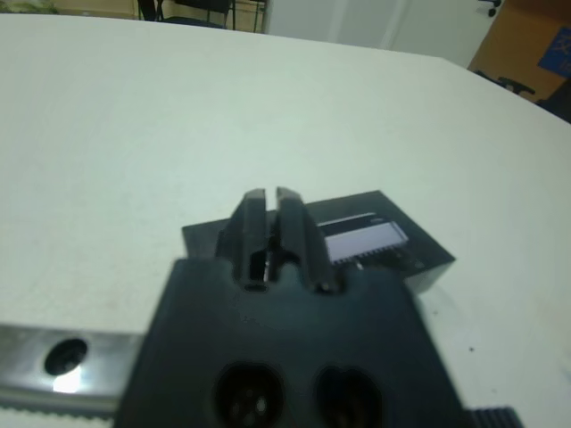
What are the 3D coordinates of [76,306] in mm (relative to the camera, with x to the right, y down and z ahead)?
(-78, 36, 105)

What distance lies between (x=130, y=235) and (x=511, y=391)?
188mm

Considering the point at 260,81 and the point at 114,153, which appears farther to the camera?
the point at 260,81

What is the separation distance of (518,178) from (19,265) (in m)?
0.41

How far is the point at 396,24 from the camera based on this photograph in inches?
81.55

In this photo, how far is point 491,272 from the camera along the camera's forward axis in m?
0.16

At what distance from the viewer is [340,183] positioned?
0.660ft

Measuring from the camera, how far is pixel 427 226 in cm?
18.2

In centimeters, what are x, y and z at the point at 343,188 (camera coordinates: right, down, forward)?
(5.5, -2.0, 19.8)

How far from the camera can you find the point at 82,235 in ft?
0.42

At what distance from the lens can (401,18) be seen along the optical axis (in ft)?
6.66

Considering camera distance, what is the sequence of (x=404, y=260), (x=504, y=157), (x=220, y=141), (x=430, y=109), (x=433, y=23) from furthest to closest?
(x=433, y=23) > (x=430, y=109) > (x=504, y=157) > (x=220, y=141) > (x=404, y=260)

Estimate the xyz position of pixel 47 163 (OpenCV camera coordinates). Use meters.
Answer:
(-0.136, -0.032, 0.160)

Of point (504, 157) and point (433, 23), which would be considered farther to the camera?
point (433, 23)

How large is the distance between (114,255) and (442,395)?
13.1cm

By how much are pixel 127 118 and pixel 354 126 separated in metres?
0.22

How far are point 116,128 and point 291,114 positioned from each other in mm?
166

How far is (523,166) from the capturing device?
0.30 meters

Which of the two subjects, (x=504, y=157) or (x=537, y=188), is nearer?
(x=537, y=188)

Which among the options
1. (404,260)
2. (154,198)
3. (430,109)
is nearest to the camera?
(404,260)

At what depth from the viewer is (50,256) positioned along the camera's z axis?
4.65 inches

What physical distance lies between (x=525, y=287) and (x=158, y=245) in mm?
214

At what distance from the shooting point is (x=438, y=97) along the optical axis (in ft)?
1.44
